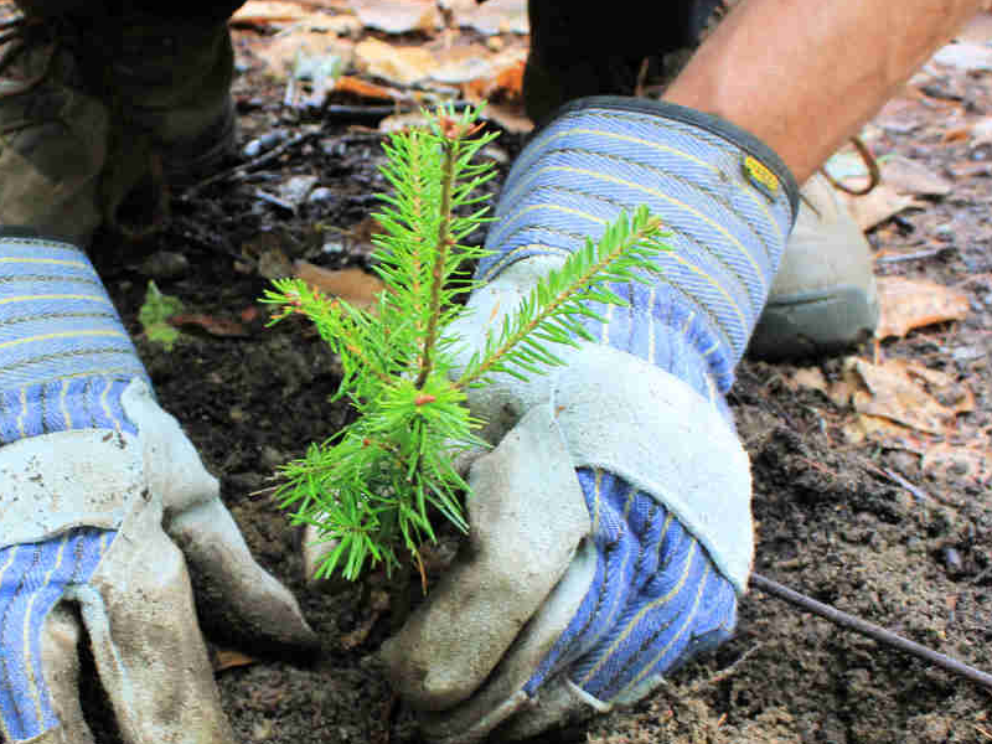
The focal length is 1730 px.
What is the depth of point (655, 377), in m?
0.602
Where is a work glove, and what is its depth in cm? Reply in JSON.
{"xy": [604, 433], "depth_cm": 58.4}
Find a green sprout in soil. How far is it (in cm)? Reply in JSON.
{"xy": [418, 352], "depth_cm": 50.8}
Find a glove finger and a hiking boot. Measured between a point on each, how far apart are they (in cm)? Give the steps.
Glove finger: at (495, 567), depth ≈ 56.8 cm
Hiking boot: at (819, 284), depth ≈ 83.2 cm
Difference in the image plane ≈ 20.9 cm
Depth difference = 83.2 − 56.8 = 26.4 cm
Distance = √(difference in the image plane² + depth difference²) = √(20.9² + 26.4²) = 33.7 cm
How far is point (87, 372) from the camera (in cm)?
65.3
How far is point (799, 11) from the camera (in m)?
0.664
